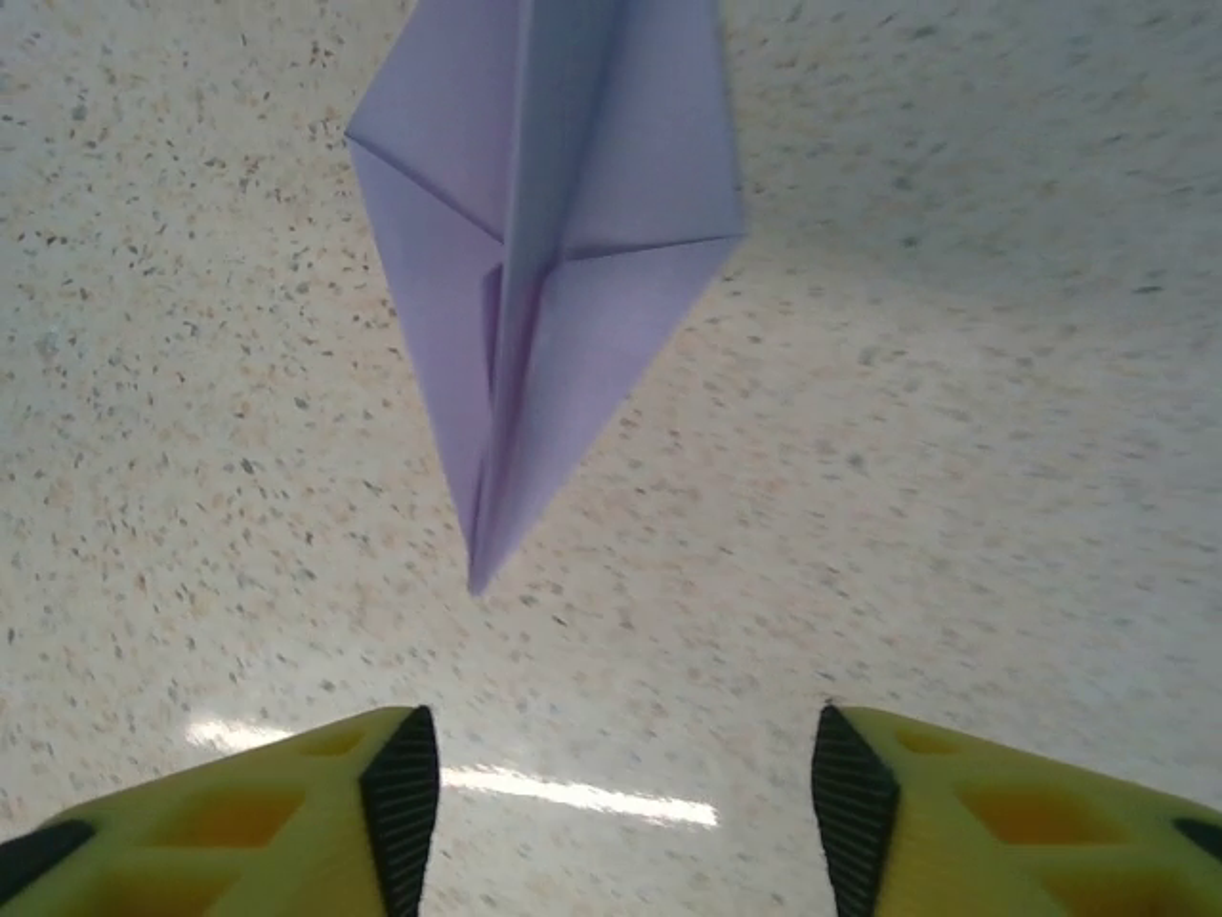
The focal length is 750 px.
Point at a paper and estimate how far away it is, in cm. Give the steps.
Position in the image: (545, 161)
Edges: (395, 303), (724, 259)
Apparent span = √((724 - 395)² + (303 - 259)²) = 332 px
Physical span ≈ 10.1 cm
Depth = focal length × physical span / apparent span = 750 × 10.1 / 332 = 22.8 cm
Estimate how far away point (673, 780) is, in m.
0.240
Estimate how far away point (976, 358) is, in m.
0.227
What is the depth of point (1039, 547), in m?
0.231
